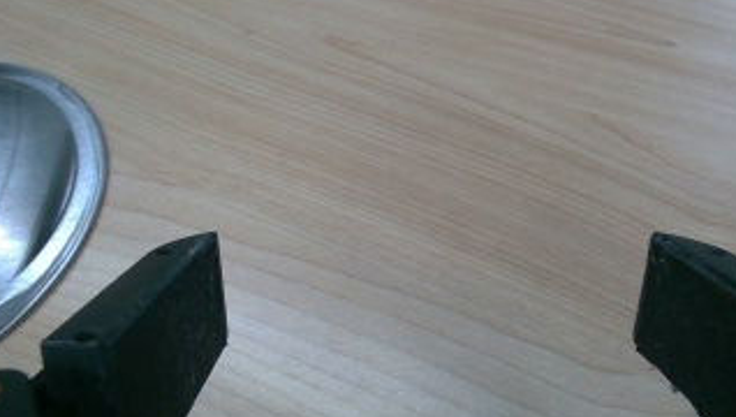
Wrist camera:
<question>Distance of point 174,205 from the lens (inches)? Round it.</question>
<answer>Maybe 7in.</answer>
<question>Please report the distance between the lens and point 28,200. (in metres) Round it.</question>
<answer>Estimated at 0.18m.</answer>
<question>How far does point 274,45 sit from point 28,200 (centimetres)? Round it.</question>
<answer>It comes to 11cm.</answer>
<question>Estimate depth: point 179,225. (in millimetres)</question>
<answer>The camera is 177mm from point 179,225.</answer>
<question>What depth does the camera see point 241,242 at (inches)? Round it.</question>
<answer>Maybe 7in.</answer>
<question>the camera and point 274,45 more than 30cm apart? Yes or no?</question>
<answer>No.</answer>
